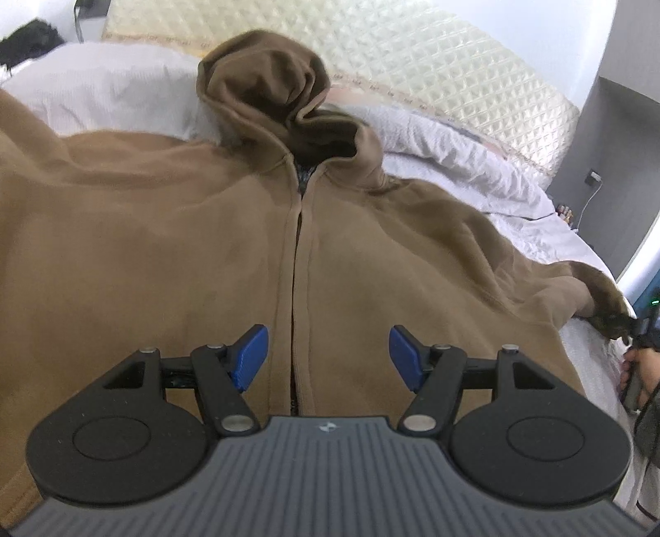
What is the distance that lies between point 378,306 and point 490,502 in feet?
0.666

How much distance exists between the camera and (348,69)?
768 millimetres

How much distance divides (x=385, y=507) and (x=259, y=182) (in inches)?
14.37

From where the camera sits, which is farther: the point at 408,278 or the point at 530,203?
the point at 530,203

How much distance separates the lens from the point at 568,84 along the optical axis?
0.916 metres

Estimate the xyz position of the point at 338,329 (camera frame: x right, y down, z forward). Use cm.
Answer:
(0.5, 5.0, 21.4)

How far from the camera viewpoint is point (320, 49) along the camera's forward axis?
72.4 centimetres

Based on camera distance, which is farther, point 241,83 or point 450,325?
point 241,83

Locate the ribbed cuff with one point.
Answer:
[610,318]

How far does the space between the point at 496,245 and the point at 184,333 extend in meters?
0.386

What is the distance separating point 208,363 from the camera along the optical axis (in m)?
0.085

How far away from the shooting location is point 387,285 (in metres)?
0.259

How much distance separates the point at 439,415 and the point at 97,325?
194 mm

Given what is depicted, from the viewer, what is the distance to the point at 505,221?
0.691 m

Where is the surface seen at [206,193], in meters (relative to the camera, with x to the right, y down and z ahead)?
(-0.136, -0.072, 0.312)

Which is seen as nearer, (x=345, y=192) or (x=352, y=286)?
(x=352, y=286)

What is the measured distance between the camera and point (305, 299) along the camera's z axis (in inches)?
9.00

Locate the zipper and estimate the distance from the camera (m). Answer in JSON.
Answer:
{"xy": [298, 256], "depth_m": 0.265}

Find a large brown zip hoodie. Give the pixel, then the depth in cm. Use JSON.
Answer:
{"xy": [165, 247], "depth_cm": 22.1}

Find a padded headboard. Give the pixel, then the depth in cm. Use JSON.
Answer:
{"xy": [433, 70], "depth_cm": 79.7}

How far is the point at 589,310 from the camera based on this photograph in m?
0.410
